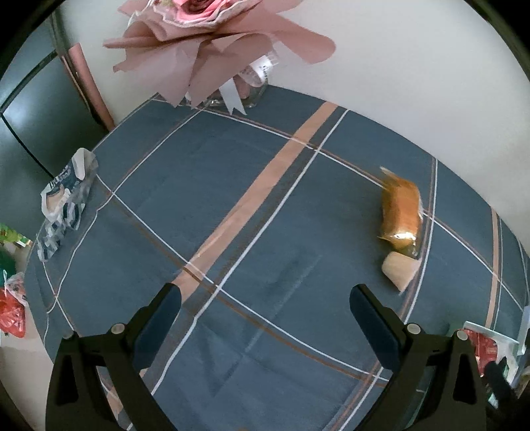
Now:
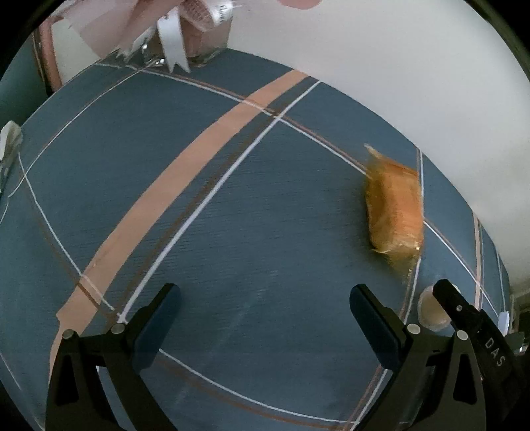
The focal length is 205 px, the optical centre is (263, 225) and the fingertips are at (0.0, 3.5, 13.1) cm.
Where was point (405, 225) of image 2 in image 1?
[404, 223]
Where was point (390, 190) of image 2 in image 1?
[395, 198]
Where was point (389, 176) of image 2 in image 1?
[395, 188]
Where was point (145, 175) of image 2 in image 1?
[228, 197]
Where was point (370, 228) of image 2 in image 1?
[383, 225]
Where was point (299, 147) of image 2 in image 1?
[333, 172]
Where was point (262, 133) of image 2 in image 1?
[307, 164]
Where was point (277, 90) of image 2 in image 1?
[314, 125]
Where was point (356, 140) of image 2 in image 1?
[376, 160]
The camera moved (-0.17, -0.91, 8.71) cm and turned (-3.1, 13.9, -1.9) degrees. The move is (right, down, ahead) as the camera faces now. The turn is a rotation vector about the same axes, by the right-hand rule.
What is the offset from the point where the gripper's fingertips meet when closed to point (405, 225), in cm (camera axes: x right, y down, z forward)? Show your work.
Match in image 1: (404, 223)
Lens distortion: too large to triangulate
Estimated depth: about 12.6 cm
Right of the camera: about 10.6 cm
Down from the camera: about 0.0 cm
Offset = (right, down, depth) - fingertips = (10.6, 0.0, 12.6) - (0.0, 3.5, 13.1) = (10.6, -3.5, -0.5) cm
Would the fingertips close on that exact spot? no
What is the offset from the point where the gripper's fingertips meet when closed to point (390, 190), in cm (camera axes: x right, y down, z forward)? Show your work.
Match in image 1: (395, 198)
Lens distortion: too large to triangulate
Estimated depth: about 14.1 cm
Right of the camera: about 10.3 cm
Down from the camera: about -2.8 cm
Offset = (right, down, depth) - fingertips = (10.3, -2.8, 14.1) - (0.0, 3.5, 13.1) = (10.3, -6.3, 1.0) cm
Would the fingertips close on that exact spot? no
